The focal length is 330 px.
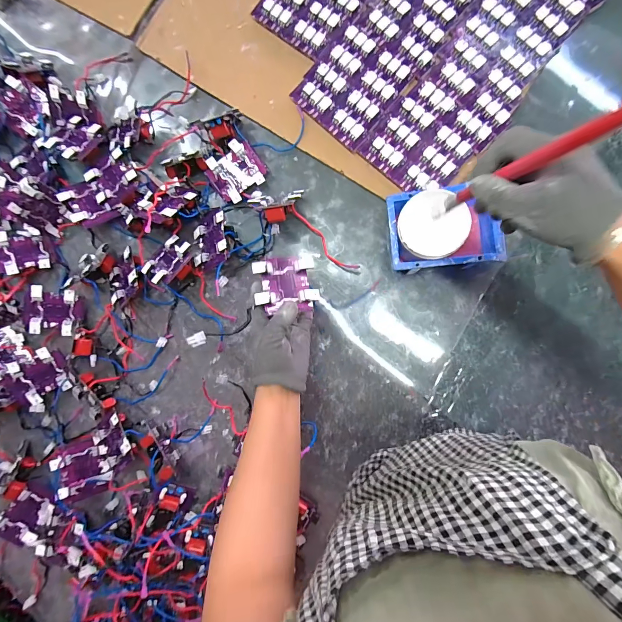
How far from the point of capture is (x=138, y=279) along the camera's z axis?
56.9 cm

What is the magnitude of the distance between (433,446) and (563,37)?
67.5 centimetres

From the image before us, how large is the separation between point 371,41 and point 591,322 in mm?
589

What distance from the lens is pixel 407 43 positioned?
0.57m

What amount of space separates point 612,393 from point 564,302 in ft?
0.50

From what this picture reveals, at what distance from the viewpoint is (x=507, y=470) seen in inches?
10.01

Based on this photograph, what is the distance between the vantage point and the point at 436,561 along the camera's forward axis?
0.21 metres

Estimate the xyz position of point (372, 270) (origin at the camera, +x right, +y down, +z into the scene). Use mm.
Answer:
(107, -69, 584)

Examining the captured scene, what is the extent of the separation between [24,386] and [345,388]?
572 mm

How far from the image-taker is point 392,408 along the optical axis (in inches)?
21.81

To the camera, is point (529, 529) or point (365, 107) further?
point (365, 107)

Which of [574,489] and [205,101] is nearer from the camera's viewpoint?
[574,489]

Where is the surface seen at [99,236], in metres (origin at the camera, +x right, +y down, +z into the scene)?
(-0.408, -0.143, 0.646)

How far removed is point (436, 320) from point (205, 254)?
0.41 meters

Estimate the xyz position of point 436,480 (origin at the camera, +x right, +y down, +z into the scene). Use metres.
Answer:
(0.108, 0.145, 0.285)

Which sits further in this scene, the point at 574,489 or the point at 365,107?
the point at 365,107

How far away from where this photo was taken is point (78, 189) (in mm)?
612

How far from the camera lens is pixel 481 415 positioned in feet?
1.75

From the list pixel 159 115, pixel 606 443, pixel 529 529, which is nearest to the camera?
pixel 529 529

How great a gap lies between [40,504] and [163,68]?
2.795 ft

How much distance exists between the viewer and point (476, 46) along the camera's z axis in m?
0.56

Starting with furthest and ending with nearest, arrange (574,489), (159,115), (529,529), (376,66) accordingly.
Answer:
(159,115)
(376,66)
(574,489)
(529,529)

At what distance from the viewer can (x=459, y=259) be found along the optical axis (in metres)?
0.49
